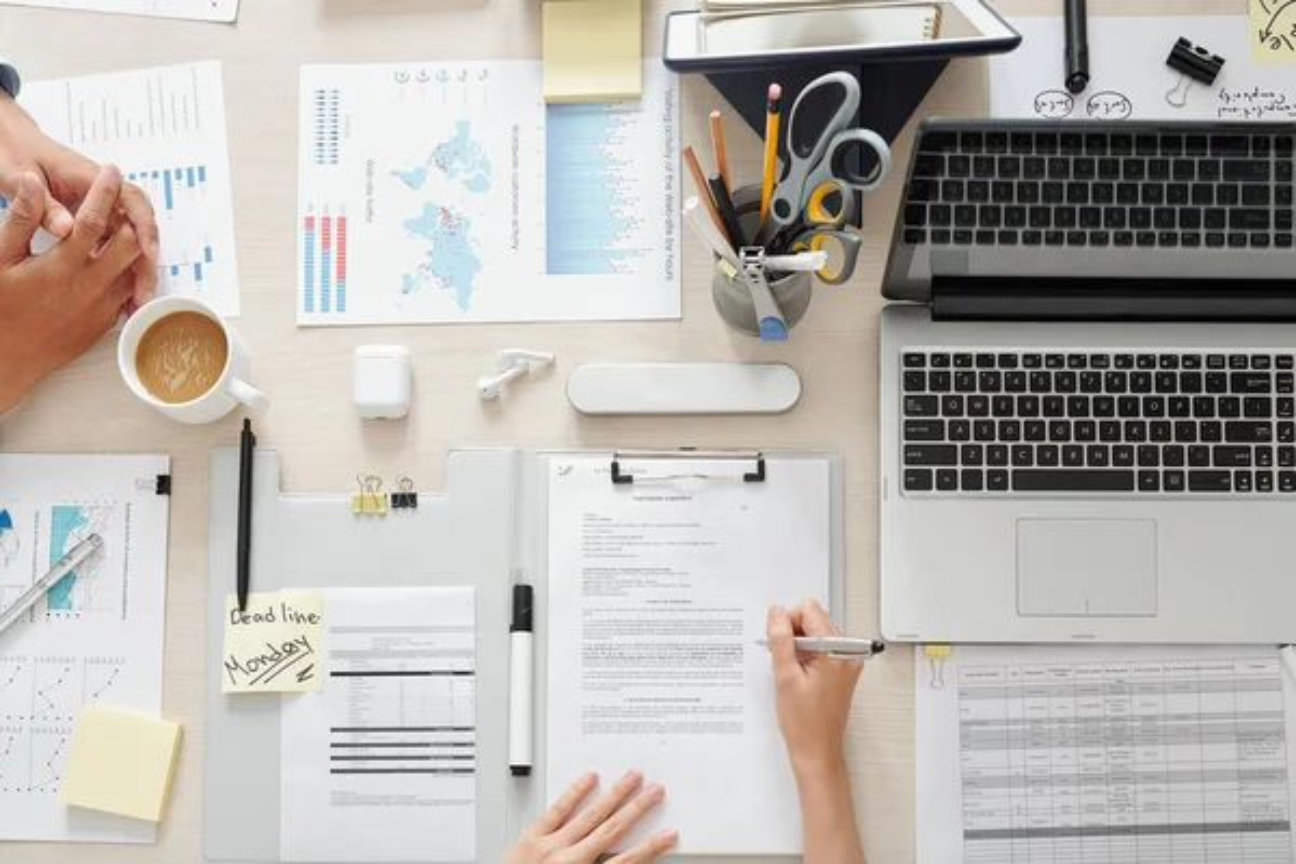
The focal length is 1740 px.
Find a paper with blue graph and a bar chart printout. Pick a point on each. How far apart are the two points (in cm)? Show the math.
Paper with blue graph: pixel (484, 199), depth: about 132.6 cm
Bar chart printout: pixel (160, 163), depth: about 134.6 cm
Offset across the image: about 25.5 cm
Depth offset = 134.6 - 132.6 = 2.0 cm
Distance = sqrt(offset across the image^2 + depth offset^2) = sqrt(25.5^2 + 2.0^2) = 25.6 cm
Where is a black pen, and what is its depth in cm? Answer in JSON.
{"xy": [245, 513], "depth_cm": 129.9}
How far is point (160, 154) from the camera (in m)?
1.346
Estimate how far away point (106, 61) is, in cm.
135.5
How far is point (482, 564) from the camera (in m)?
1.296
